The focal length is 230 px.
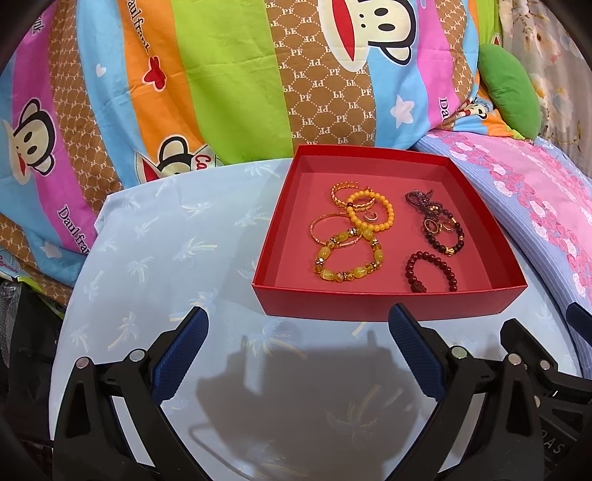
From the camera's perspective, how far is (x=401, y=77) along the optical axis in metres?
0.288

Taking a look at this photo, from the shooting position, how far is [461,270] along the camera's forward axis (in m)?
0.200

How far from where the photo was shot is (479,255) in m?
0.207

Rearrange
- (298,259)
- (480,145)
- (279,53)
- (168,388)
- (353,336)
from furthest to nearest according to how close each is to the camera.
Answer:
(480,145)
(279,53)
(298,259)
(353,336)
(168,388)

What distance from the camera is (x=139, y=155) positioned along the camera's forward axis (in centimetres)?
33.3

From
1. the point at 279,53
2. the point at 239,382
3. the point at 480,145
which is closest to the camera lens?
the point at 239,382

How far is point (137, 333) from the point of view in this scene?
18.2 cm

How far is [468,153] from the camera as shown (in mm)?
315

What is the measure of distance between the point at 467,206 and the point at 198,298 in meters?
0.345

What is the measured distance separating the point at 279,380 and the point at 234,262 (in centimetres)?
13.4

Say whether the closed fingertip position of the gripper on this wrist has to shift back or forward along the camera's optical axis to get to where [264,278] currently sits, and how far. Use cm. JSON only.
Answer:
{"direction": "forward", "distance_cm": 5.0}

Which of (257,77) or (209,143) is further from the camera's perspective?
(209,143)

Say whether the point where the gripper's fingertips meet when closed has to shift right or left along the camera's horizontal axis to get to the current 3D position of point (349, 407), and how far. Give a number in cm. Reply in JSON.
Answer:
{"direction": "right", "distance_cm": 4.0}

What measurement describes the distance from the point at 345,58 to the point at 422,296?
345 millimetres

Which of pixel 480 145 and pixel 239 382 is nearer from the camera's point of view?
pixel 239 382

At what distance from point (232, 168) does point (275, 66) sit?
179 mm

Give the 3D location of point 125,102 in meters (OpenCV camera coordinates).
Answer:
(-0.299, -0.241, 0.258)

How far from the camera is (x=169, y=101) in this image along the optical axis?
11.19 inches

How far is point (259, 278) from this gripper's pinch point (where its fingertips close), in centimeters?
4.8

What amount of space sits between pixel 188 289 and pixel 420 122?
46.3 centimetres

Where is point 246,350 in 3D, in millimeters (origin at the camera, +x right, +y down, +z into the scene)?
(-42, 93, 172)

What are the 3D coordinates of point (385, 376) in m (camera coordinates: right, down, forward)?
(0.069, 0.106, 0.144)

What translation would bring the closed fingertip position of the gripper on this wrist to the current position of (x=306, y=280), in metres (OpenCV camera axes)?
(0.010, 0.004, 0.083)

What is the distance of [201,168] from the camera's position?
0.370 meters

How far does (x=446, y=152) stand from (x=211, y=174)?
1.325 feet

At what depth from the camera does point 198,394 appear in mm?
143

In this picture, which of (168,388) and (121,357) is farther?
(121,357)
